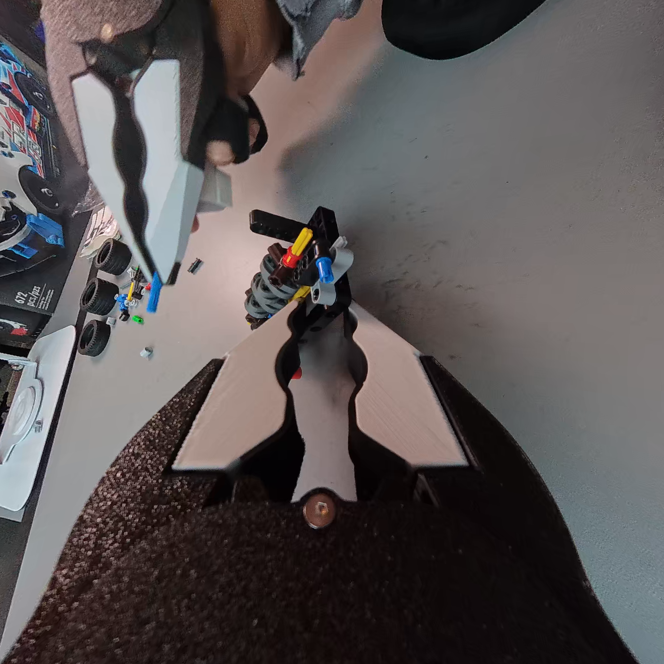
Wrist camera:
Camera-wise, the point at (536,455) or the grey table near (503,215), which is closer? The point at (536,455) is the nearer one.
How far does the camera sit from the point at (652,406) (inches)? 3.9 in or so.
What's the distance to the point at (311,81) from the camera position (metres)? Roughly 0.261 m from the viewpoint.
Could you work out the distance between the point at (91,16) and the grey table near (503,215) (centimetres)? About 21.4 cm.
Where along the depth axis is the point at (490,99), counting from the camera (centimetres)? 16.2 cm or so.
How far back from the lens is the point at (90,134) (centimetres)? 14.3 cm.
